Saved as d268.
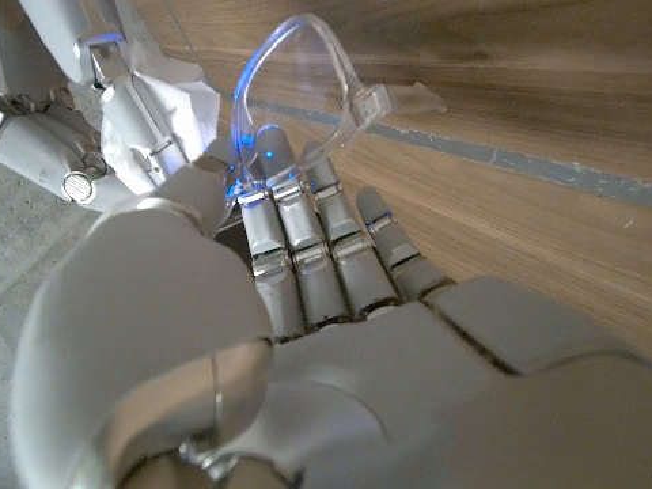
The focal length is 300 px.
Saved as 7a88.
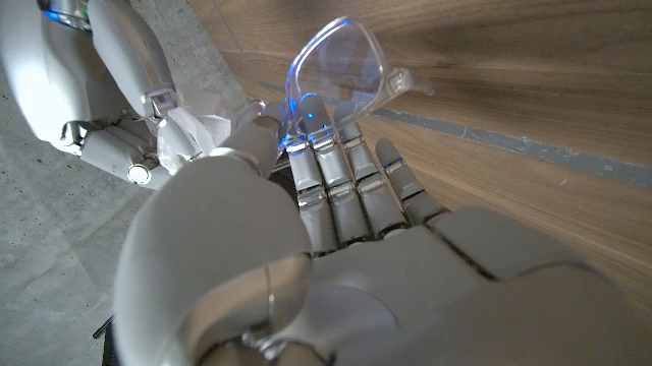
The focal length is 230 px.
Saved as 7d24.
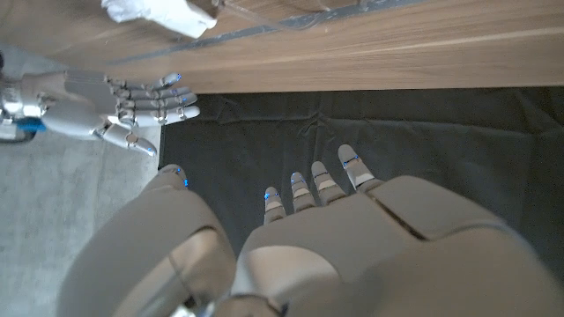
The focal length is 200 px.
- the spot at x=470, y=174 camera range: 37 centimetres
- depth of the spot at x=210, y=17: 29 centimetres
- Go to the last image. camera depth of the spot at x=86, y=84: 28 centimetres
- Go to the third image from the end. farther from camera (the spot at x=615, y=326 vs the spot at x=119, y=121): the spot at x=615, y=326
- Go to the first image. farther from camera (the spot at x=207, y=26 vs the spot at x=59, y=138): the spot at x=207, y=26
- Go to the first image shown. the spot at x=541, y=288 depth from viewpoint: 36 centimetres
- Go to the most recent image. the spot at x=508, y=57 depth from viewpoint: 29 centimetres
